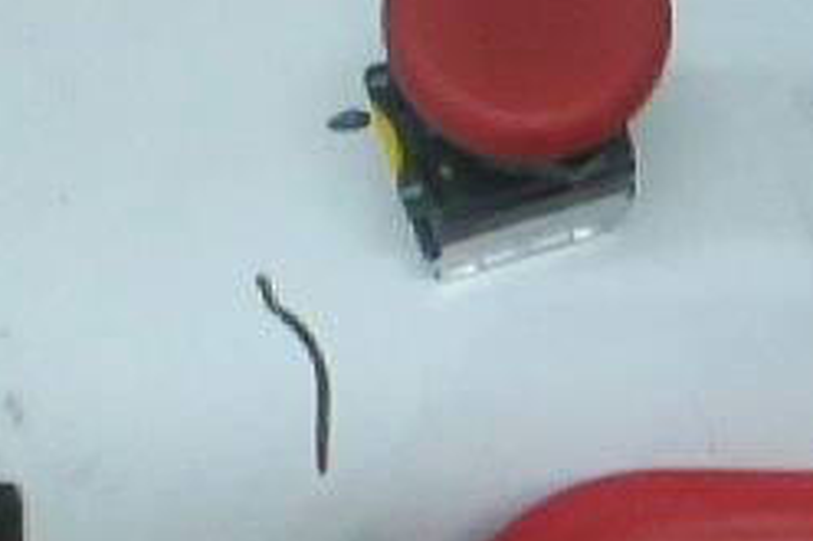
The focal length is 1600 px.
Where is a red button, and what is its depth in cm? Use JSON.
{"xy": [529, 1], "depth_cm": 21.2}
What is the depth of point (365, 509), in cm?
26.3
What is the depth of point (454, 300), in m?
0.27
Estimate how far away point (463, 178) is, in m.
0.24
